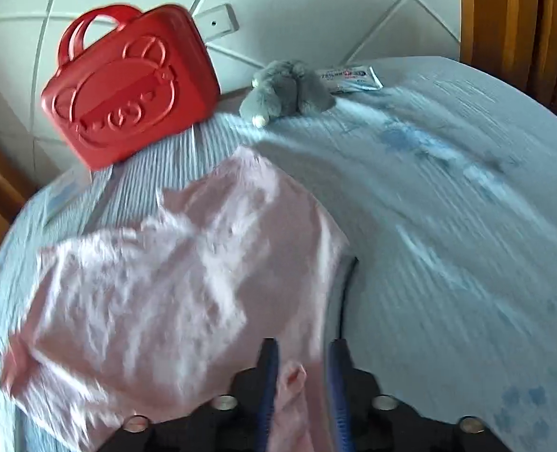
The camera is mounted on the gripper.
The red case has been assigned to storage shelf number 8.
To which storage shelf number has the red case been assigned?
The red case has been assigned to storage shelf number 8.
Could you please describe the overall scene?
The scene shows a surface covered in blue-grey fabric, with a rumpled pink cloth spread across it. A red case with a handle and a soft grey object rest towards the back, against a pale backing. The dark parts of a gripper are visible at the bottom edge of the view.
Let me know the depth of the grey plush toy seen at <286, 89>. Measure in centimeters. Answer in JSON.
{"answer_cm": 40.9}
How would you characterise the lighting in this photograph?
The lighting is soft and diffuse, with no harsh shadows across the fabric.
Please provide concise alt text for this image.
A pink cloth lies on a blue-grey fabric surface, with a red case and a grey plush-like object behind it and a dark gripper in the foreground.
